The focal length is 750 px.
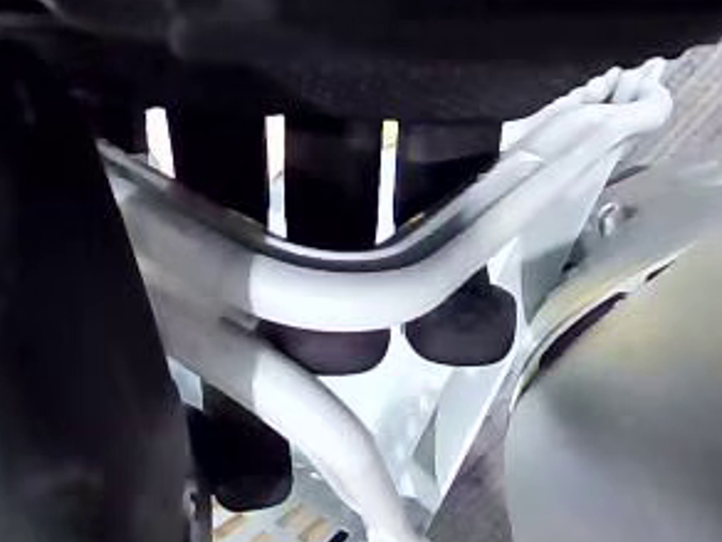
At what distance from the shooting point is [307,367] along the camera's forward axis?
9.5cm

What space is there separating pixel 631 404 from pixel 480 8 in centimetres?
6.1

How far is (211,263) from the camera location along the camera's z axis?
0.084 metres

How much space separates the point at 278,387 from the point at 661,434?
0.148 ft

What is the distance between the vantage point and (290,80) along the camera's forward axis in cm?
6.0

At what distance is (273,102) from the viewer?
0.066m

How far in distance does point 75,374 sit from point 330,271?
1.53 inches

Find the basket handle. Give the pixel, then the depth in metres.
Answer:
(367, 278), 0.087 metres

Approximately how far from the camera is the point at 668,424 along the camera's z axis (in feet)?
0.293

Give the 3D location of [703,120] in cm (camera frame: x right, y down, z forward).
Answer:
(27.5, -12.1, 59.6)

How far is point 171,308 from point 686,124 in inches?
23.65

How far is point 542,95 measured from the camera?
6.5cm

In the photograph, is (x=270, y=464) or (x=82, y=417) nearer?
(x=82, y=417)

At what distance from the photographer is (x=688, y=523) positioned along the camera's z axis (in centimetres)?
7.7

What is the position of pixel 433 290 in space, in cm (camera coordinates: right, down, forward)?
(0.9, 0.2, 9.1)

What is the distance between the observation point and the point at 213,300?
85mm
